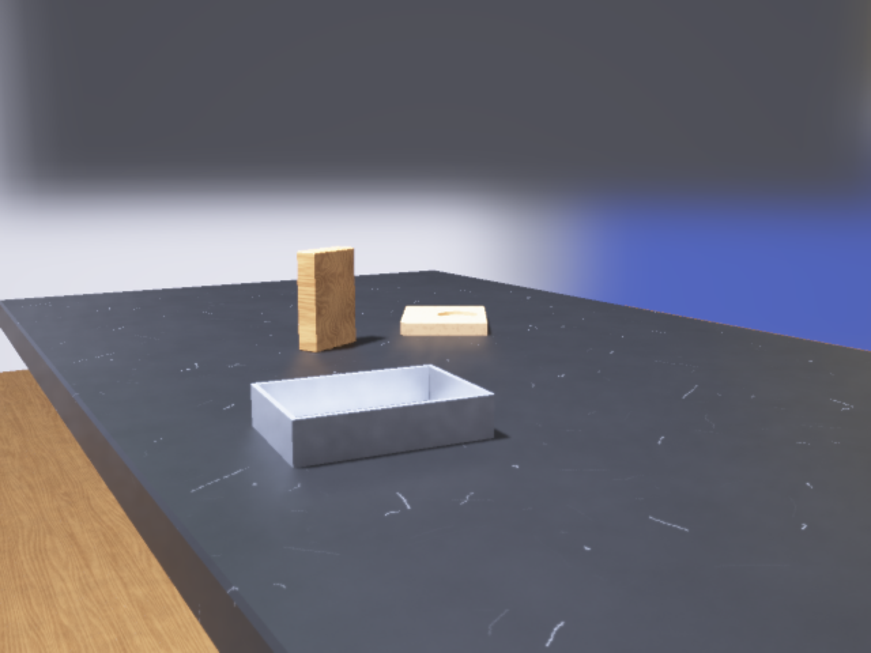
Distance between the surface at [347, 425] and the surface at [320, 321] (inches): 9.3
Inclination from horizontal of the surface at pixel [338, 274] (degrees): 90
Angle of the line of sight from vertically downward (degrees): 80
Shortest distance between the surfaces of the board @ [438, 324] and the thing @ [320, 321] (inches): 1.7
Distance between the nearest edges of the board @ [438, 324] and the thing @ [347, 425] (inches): 7.9
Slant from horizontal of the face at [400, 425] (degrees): 90
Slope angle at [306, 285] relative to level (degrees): 90
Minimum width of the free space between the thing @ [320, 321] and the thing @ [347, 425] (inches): 6.1
